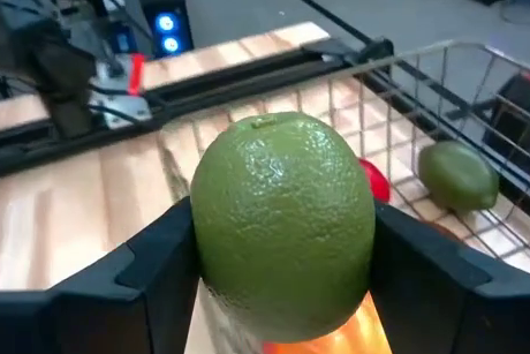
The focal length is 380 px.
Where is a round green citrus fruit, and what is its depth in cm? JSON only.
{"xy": [281, 196], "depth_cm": 7.5}
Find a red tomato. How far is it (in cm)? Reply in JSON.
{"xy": [384, 183], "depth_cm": 29.9}
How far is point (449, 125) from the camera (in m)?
0.396
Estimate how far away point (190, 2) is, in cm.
310.5
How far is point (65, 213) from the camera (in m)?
0.377
